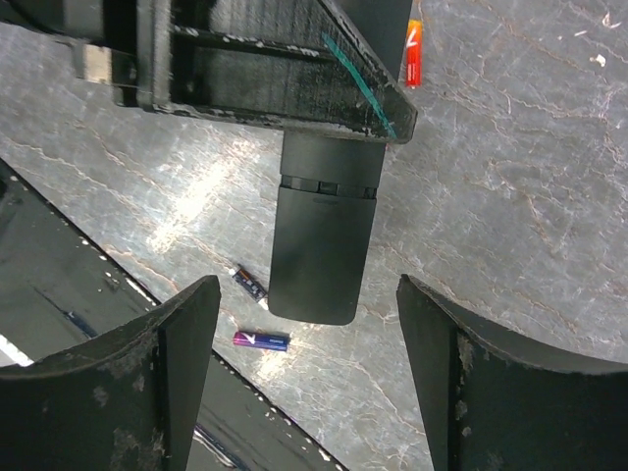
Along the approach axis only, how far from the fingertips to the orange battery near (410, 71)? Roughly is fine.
172 mm
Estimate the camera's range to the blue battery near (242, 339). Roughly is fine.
301 mm
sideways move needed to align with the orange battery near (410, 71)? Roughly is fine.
72 mm right
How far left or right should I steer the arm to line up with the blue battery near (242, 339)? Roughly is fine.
52 mm left
